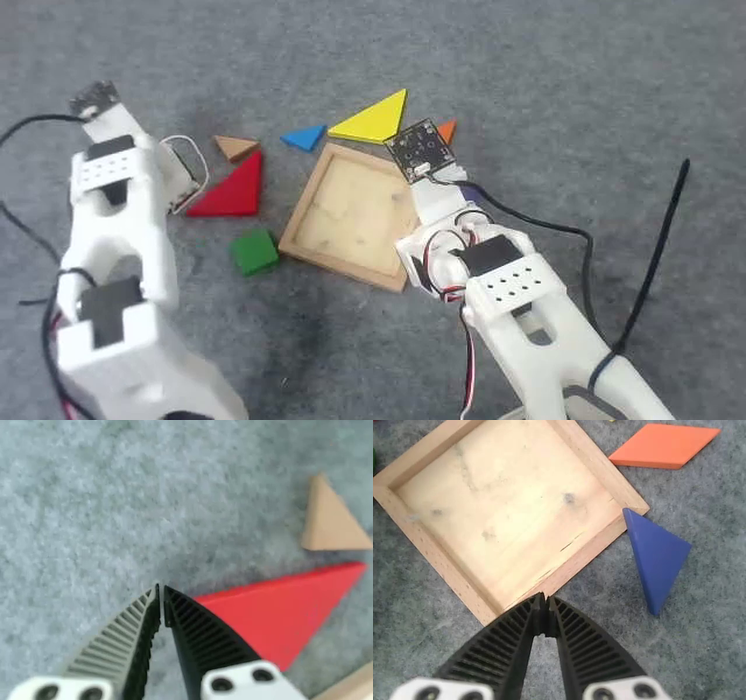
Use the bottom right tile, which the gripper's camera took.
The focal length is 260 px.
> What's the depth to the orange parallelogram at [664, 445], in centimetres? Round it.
about 17 cm
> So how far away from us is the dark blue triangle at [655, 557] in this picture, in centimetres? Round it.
about 16 cm
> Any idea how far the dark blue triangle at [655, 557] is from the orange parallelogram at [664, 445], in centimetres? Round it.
about 7 cm
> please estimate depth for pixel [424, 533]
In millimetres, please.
about 163 mm
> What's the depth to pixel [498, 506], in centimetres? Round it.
about 17 cm
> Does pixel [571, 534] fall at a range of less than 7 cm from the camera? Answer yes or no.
no
